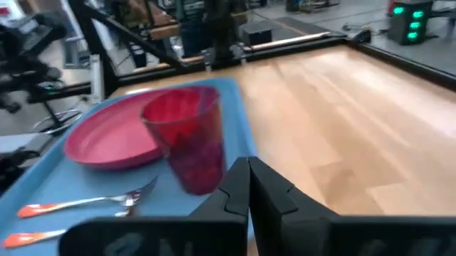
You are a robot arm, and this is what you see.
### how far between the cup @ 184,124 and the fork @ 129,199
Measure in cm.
~15.9 centimetres

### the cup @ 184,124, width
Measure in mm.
~72 millimetres

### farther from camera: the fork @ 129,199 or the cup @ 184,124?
the fork

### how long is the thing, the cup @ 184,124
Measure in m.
~0.132 metres

